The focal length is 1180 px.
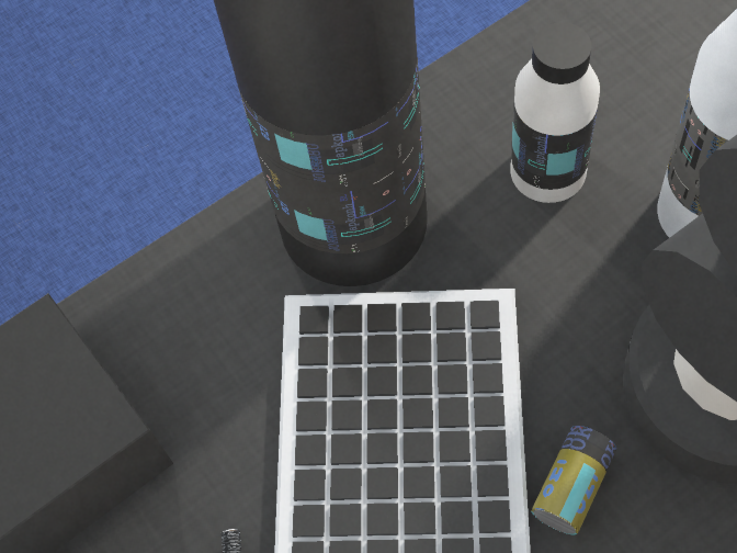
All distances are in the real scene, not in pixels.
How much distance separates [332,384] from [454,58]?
0.789ft

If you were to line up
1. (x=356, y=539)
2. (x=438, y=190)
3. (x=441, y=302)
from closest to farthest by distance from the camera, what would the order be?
1. (x=356, y=539)
2. (x=441, y=302)
3. (x=438, y=190)

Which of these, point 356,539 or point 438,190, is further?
point 438,190

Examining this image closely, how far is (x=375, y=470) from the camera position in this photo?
61.7 centimetres

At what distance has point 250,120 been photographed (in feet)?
1.888

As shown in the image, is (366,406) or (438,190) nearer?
(366,406)

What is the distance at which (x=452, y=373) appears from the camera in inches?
25.13

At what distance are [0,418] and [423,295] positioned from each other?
9.21 inches

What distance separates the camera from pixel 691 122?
59.5 centimetres

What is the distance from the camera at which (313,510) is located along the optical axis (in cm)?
60.9

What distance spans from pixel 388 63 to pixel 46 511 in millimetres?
277

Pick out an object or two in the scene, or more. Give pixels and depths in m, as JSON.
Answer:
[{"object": "bottle", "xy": [554, 115], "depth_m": 0.626}, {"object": "battery", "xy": [574, 480], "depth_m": 0.597}]

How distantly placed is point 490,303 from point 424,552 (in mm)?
143

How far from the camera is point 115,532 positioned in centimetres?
63.0

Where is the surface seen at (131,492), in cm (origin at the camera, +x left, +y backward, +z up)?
(12.7, -63.5, -11.5)

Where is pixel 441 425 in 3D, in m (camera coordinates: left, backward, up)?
(-0.039, -0.625, -0.079)

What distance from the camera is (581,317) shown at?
666 millimetres

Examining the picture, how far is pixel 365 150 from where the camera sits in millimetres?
567
